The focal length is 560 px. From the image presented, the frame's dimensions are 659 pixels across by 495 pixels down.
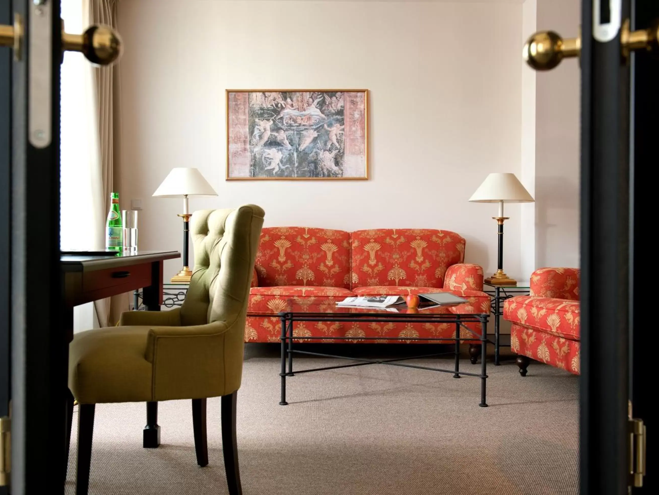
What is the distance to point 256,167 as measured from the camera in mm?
4660

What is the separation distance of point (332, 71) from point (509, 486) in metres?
3.68

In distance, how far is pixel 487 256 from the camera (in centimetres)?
472

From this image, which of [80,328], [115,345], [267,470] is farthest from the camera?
[80,328]

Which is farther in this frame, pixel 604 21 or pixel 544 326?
pixel 544 326

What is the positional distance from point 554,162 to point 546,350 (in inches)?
76.9

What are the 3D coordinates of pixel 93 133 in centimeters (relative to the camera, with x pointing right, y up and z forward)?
(-169, 82, 397)

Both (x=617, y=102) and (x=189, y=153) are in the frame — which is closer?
(x=617, y=102)

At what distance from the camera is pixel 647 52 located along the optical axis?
2.24 feet

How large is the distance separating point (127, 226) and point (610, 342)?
1959 millimetres

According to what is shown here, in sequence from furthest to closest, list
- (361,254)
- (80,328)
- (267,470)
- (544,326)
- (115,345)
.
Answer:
1. (361,254)
2. (80,328)
3. (544,326)
4. (267,470)
5. (115,345)

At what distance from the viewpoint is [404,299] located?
10.5 ft

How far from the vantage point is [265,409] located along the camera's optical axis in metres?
2.69

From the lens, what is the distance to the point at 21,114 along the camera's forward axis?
64cm

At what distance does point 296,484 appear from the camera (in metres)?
1.83

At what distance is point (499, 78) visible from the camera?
4697 mm

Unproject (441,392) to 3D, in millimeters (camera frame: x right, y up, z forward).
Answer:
(602, -777, 3003)

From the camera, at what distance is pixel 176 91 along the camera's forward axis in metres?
4.66

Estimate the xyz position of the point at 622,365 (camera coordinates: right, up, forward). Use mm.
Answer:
(340, -137, 651)

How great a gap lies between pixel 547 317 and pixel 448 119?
2.22 metres

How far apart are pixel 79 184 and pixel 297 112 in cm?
181

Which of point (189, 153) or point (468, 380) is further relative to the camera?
point (189, 153)

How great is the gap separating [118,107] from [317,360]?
2.59 m
